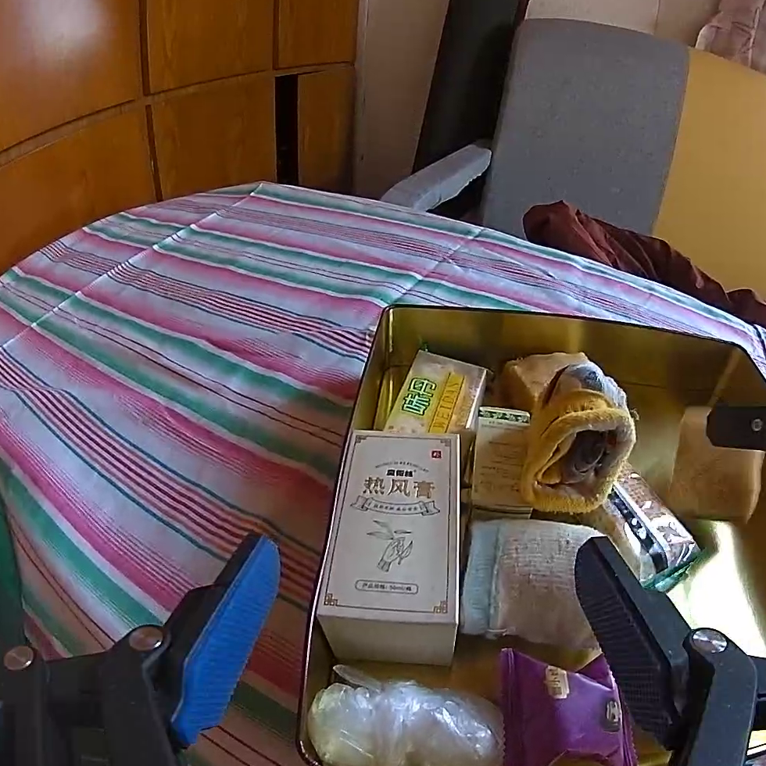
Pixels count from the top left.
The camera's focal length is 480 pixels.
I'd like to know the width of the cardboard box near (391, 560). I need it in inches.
around 2.0in
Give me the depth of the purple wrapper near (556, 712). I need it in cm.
around 14.2cm
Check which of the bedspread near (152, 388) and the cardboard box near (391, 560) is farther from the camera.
the bedspread
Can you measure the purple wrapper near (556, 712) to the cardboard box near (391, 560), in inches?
around 3.3in
